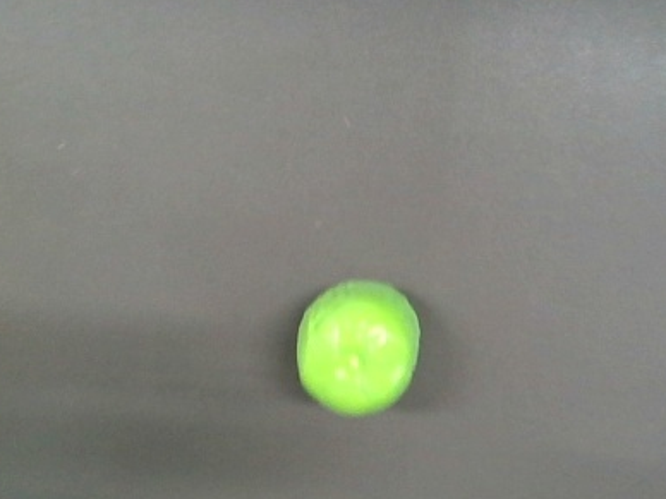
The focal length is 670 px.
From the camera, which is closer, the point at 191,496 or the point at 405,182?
the point at 405,182

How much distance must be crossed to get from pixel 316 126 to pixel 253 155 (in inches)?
1.67

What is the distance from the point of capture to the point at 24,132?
42.1 cm

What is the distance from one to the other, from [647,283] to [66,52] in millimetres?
381

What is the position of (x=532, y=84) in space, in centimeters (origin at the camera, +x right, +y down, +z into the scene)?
(11.8, -9.7, 39.7)

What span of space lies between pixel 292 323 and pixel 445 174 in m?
0.133

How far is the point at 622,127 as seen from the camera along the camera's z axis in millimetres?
395

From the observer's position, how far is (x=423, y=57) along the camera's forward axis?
40.0cm

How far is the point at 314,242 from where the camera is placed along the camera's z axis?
41.6cm

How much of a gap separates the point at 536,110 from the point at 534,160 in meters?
0.029

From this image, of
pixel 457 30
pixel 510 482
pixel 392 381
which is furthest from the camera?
pixel 510 482

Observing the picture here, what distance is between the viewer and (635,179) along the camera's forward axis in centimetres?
39.8

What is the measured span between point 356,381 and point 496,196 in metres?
0.144

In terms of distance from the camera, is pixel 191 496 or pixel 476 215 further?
pixel 191 496

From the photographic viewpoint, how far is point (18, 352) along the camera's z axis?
0.437 meters

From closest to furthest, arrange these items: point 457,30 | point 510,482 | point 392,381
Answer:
1. point 392,381
2. point 457,30
3. point 510,482

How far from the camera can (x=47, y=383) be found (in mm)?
438

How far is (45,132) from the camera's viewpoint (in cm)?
42.0

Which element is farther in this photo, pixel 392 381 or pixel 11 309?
pixel 11 309

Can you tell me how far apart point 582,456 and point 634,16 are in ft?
0.895

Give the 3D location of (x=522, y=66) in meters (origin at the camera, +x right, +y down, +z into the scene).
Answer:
(0.112, -0.107, 0.396)

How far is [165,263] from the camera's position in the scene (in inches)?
16.68

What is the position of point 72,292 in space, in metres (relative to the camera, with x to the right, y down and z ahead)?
(-0.166, 0.028, 0.430)
